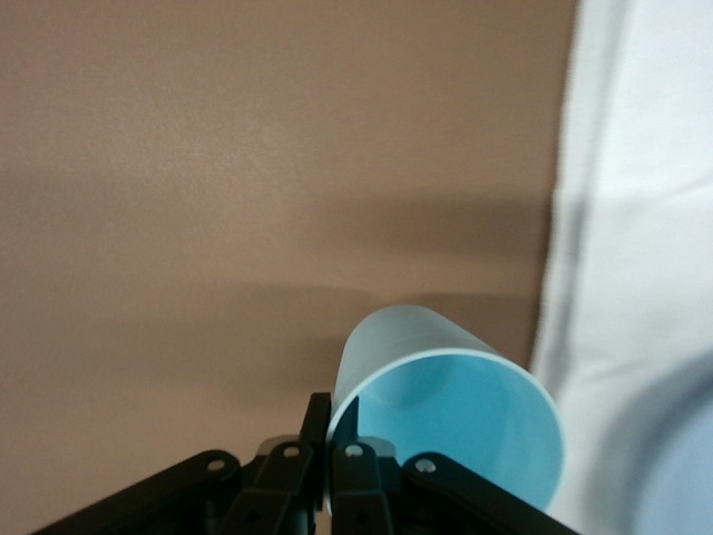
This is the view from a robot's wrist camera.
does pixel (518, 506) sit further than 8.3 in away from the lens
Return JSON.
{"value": false}
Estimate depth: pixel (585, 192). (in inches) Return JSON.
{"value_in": 8.9}
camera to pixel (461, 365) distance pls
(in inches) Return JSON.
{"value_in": 8.6}
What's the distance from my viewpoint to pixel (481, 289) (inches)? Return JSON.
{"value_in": 9.3}
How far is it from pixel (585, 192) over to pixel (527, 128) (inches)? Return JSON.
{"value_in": 1.8}
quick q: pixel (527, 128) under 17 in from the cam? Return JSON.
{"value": true}
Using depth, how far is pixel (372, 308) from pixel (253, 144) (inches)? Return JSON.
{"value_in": 4.2}
